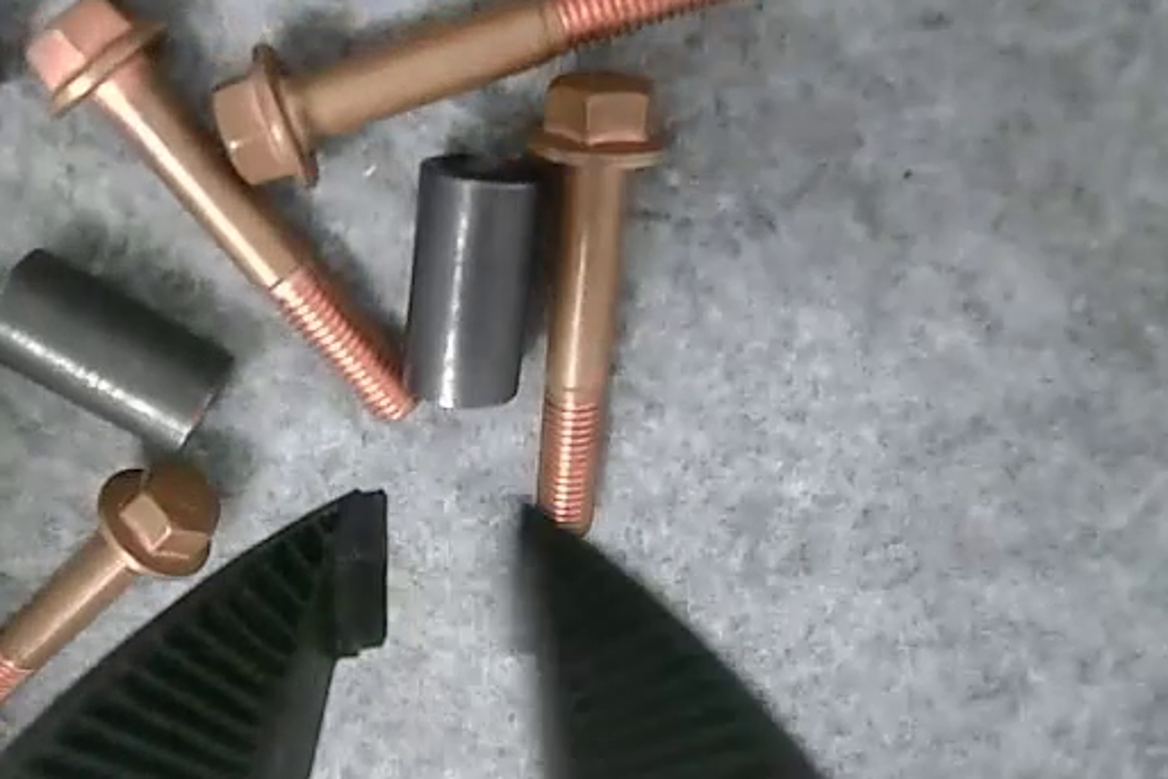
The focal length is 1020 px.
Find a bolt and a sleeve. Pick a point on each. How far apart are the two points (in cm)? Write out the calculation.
Bolt: pixel (581, 299), depth ≈ 15.0 cm
Sleeve: pixel (467, 279), depth ≈ 14.5 cm
Difference across the image ≈ 1.7 cm
Depth difference = 15.0 - 14.5 = 0.5 cm
Total distance = √(difference across the image² + depth difference²) = √(1.7² + 0.5²) = 1.8 cm
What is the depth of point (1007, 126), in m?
0.150
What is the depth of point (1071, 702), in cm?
19.0
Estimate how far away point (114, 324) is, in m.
0.150
